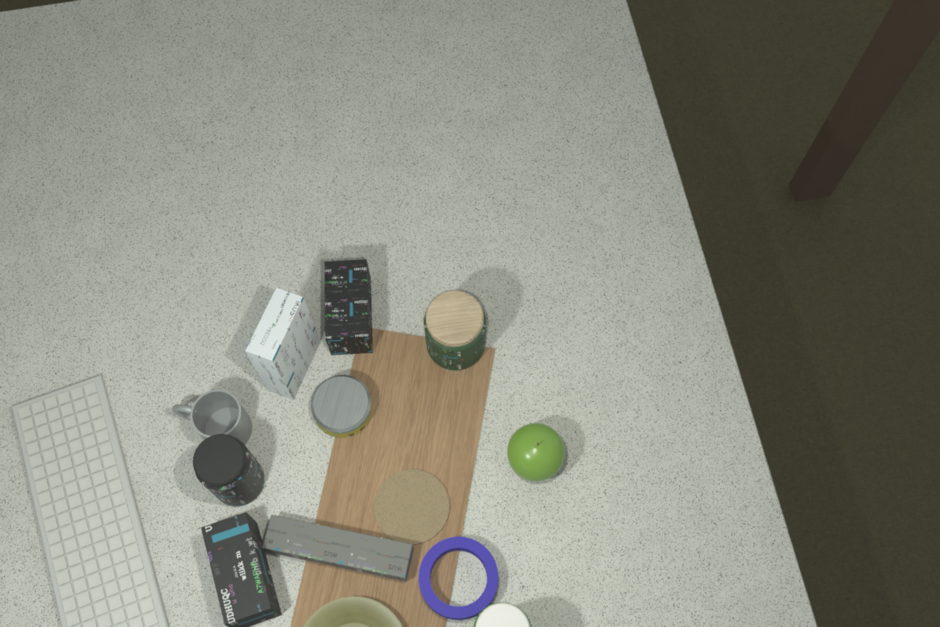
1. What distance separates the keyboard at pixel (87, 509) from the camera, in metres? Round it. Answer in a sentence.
I'd say 1.4 m.
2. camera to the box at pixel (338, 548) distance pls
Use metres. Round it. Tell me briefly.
Around 1.3 m.
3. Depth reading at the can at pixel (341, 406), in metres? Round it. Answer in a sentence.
It's about 1.4 m away.
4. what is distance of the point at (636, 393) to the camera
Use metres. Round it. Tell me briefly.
Roughly 1.5 m.
